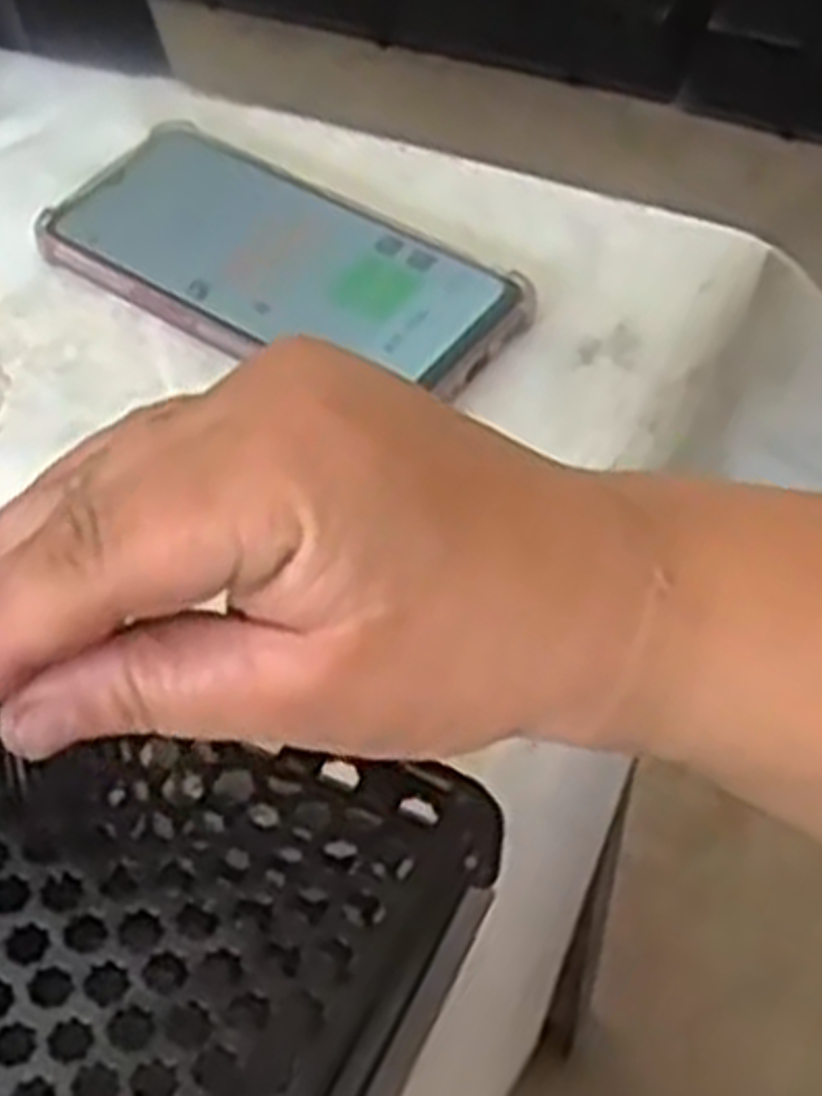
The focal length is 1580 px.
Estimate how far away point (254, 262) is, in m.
0.531
